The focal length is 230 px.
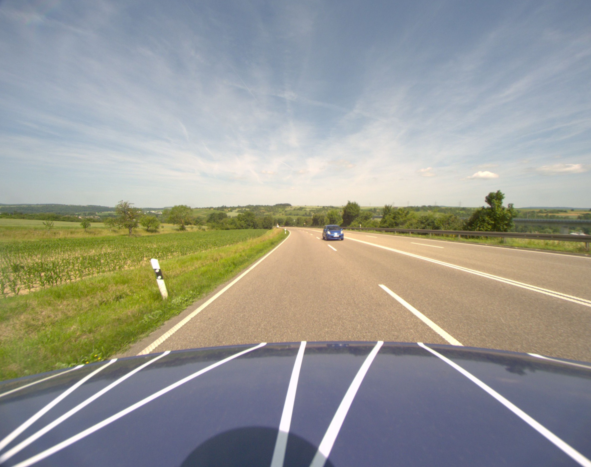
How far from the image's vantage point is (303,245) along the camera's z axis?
18.8 metres

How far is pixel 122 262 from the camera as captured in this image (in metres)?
12.6

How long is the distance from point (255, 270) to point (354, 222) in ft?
177

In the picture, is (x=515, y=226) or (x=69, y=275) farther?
(x=515, y=226)

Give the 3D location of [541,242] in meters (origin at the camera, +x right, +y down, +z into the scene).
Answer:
(15.25, 0.57, 13.43)

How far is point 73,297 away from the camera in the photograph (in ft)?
20.6

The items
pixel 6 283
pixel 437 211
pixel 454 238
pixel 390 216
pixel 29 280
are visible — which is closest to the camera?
pixel 6 283

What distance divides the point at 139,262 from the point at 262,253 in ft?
24.3

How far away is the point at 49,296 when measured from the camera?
21.1 ft

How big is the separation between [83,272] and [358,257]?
1240 centimetres

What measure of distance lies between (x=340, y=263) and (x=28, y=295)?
10.7m

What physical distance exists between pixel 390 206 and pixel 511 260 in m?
32.3

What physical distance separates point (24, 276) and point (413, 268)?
1459 cm

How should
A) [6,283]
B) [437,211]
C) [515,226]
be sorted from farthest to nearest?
[437,211]
[515,226]
[6,283]

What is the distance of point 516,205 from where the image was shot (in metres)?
16.0

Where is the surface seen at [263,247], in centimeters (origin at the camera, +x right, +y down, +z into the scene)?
(-235, 104, 1734)

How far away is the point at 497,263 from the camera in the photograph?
28.1ft

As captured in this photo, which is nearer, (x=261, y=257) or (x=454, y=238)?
(x=261, y=257)

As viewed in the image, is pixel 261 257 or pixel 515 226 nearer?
pixel 261 257

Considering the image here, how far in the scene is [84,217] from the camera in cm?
4922

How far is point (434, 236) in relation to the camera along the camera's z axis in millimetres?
23473

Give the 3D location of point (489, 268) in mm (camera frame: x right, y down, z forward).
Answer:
(6817, 1234, 7692)

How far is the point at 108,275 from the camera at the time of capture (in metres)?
10.3
